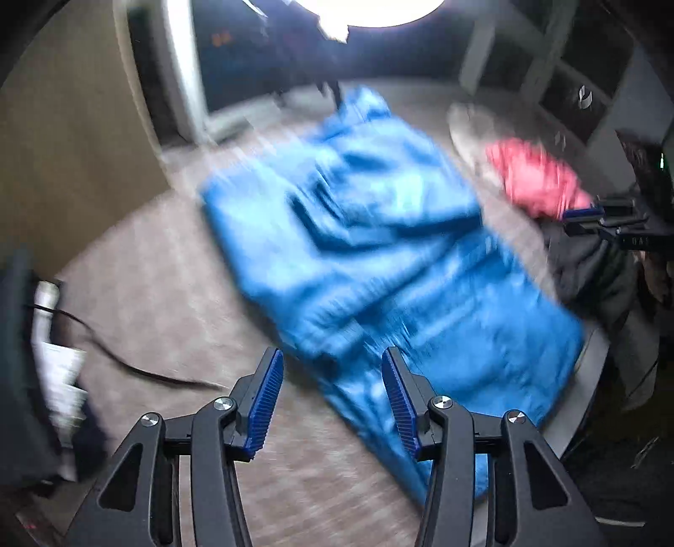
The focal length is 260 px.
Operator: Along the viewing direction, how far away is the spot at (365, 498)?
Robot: 7.0 in.
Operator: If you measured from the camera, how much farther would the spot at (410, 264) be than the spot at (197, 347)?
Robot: 2.1 in.
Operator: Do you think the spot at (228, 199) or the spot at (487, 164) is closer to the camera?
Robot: The spot at (228, 199).
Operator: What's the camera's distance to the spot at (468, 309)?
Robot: 10.5 in.
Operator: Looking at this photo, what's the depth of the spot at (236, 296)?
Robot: 10.2 in.
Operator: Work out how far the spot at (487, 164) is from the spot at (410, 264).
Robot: 11.8 in.
